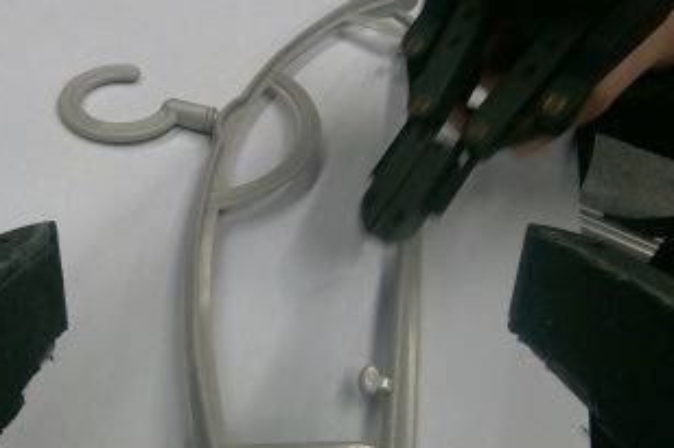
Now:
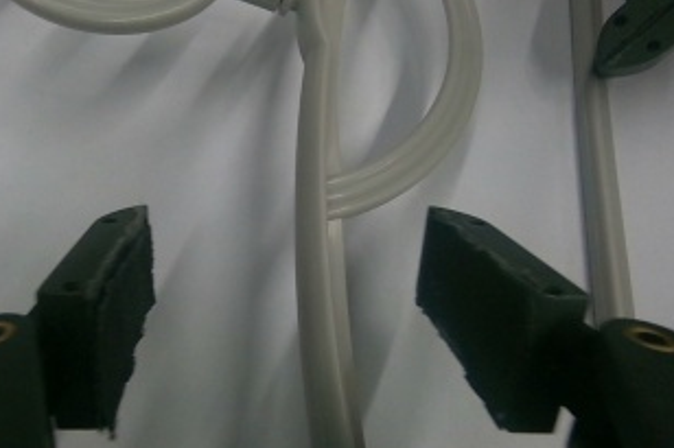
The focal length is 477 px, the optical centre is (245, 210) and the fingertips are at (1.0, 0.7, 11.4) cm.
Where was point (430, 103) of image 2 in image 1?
[282, 158]
